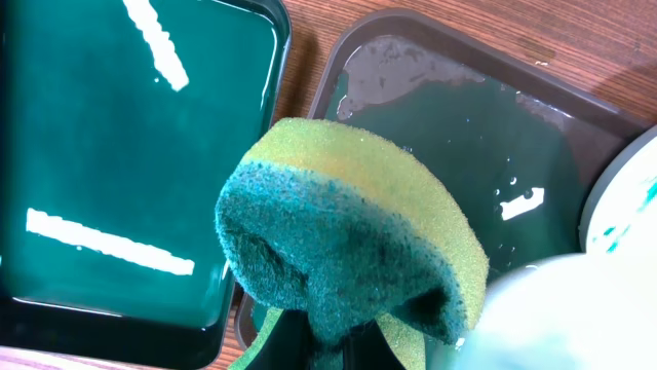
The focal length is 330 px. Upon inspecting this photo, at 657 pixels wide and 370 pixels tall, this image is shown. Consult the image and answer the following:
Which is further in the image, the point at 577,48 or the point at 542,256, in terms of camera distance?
the point at 542,256

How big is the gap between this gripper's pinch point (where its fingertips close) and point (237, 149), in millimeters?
172

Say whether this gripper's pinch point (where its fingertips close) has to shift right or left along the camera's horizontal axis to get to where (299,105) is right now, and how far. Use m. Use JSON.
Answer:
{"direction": "left", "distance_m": 0.021}

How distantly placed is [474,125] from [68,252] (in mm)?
326

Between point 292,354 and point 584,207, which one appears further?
point 584,207

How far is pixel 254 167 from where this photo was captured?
0.070m

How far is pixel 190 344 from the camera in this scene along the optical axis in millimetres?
267

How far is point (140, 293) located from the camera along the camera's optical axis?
268 mm

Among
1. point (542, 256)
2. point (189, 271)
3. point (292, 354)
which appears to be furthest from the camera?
point (542, 256)

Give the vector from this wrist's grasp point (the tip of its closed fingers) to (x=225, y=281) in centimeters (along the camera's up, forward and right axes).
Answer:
(-4.3, 17.5, -8.4)

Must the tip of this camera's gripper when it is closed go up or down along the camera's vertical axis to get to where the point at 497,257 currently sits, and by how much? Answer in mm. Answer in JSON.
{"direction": "down", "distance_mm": 29}

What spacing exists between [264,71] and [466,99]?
5.86 inches

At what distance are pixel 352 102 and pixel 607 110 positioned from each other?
0.193 metres

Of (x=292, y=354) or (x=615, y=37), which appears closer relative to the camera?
(x=292, y=354)

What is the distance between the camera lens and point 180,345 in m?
0.264

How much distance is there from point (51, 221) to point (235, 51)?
0.186 meters

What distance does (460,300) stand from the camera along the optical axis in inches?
2.78

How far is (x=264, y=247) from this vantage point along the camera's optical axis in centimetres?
8.0

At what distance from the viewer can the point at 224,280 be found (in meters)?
0.270

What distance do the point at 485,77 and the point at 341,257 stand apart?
0.228 metres

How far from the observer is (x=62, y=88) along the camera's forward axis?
22.0 centimetres

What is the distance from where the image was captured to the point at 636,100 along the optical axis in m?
0.262

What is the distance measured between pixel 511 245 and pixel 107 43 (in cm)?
34.4

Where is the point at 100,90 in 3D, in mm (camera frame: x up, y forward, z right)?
(64, 223, -155)

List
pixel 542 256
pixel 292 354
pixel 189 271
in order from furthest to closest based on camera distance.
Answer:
pixel 542 256
pixel 189 271
pixel 292 354

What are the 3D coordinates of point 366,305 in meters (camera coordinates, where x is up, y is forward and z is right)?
(-0.026, 0.071, 0.008)

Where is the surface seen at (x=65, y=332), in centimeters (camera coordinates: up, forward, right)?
(-11.1, 24.9, -20.0)
